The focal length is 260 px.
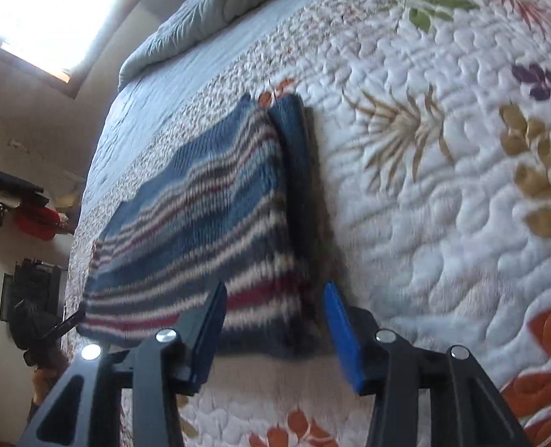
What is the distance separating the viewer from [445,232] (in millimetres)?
126

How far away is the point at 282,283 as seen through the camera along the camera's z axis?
0.499ft

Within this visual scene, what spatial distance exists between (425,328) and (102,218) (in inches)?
30.31

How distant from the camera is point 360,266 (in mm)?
157

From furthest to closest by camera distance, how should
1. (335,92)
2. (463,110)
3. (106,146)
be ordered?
(106,146), (335,92), (463,110)

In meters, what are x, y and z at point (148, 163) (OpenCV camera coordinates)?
(-0.283, -0.136, 0.525)

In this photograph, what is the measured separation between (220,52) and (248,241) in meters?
0.55

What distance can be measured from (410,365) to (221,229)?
17.7 cm

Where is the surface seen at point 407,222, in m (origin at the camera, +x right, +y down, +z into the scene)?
(0.080, -0.001, 0.144)

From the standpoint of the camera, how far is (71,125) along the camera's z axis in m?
1.77

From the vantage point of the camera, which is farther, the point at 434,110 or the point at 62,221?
the point at 62,221

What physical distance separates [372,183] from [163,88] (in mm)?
809

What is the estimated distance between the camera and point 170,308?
0.756ft

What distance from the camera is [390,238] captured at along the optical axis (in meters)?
0.15

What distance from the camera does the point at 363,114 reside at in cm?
18.8

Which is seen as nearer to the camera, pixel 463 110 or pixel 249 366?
pixel 463 110

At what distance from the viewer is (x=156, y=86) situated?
78.3cm

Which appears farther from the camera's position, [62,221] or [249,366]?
[62,221]

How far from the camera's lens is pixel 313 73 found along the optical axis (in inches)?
9.71

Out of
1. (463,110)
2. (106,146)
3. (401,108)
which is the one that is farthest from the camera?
(106,146)

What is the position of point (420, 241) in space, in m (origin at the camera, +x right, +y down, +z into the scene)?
(0.084, 0.010, 0.135)

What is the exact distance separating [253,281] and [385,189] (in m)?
0.10

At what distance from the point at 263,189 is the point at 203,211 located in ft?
0.25
